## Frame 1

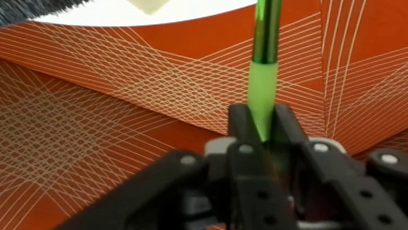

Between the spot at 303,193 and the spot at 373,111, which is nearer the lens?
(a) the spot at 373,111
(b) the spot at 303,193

b

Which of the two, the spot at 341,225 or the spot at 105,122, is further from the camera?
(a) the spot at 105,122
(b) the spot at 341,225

a

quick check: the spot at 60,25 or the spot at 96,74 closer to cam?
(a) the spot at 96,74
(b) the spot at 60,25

b

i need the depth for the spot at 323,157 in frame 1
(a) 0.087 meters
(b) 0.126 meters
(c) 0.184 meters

b

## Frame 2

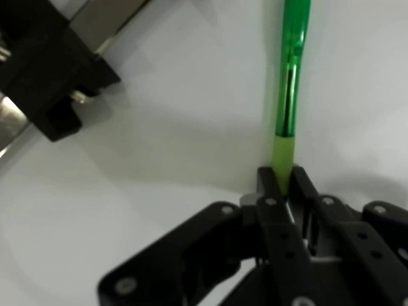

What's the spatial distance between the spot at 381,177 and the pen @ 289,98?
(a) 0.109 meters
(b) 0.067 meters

b

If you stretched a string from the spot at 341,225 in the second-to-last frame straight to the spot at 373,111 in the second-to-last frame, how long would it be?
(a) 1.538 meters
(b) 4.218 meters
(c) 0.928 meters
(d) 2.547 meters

c

